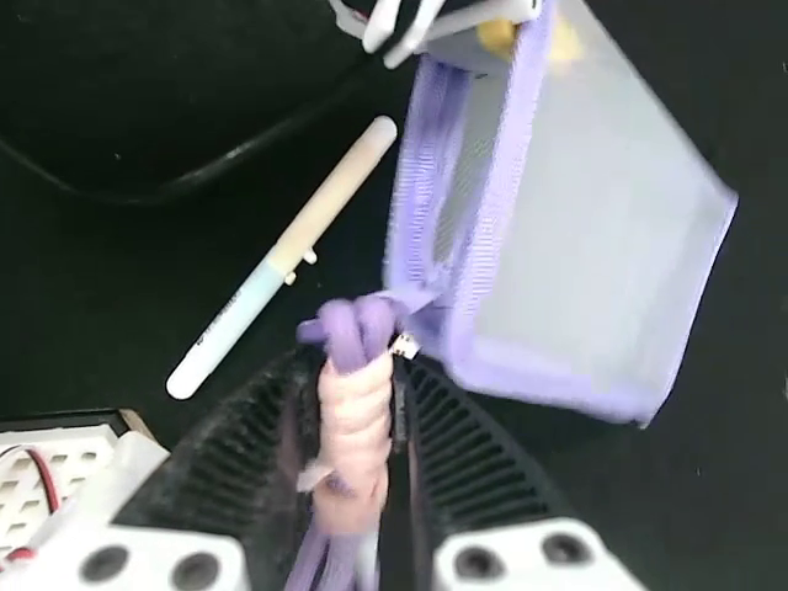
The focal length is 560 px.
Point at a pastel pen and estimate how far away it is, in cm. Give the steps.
Position in the image: (283, 253)
Edges: (178, 397), (395, 125)
Span in the image = sqrt((395 - 178)^2 + (397 - 125)^2) = 348 px
True span: about 14.6 cm
Distance = focal length * true span / span in the image = 560 * 14.6 / 348 = 23.5 cm
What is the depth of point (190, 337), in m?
0.23
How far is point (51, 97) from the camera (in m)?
0.20
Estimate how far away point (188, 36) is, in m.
0.22
